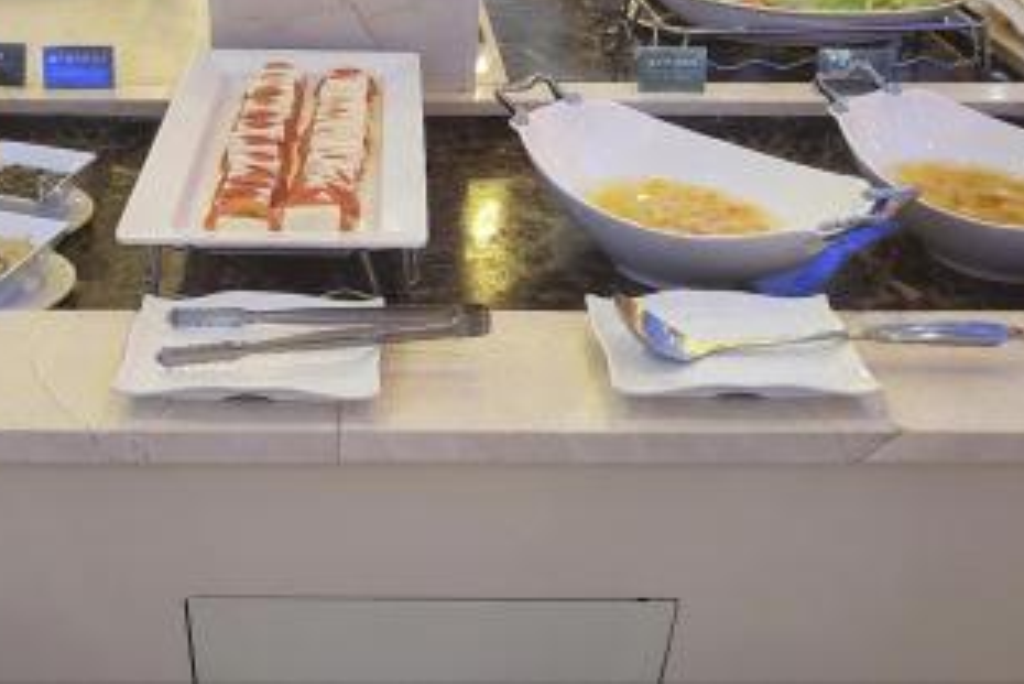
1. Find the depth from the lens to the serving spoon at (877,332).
Depth: 1.442 metres.
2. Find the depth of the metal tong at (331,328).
Depth: 1.444 metres.
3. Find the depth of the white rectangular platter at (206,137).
Depth: 1.737 metres.
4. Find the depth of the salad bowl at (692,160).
Depth: 1.696 metres.
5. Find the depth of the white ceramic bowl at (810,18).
Depth: 1.955 metres.
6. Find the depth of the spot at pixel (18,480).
Depth: 1.445 metres.
